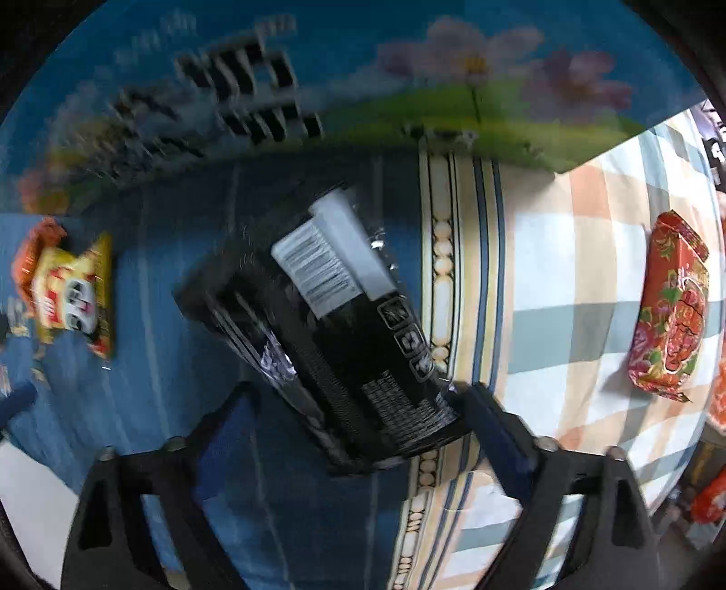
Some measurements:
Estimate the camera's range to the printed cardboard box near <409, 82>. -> 5.8 centimetres
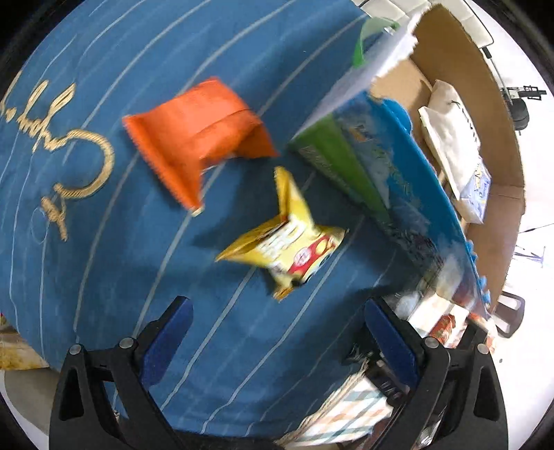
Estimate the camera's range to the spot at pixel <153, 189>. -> 19.3 centimetres
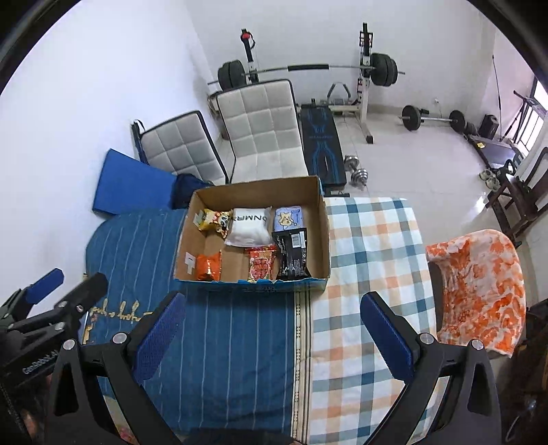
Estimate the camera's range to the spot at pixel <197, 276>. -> 55.9 centimetres
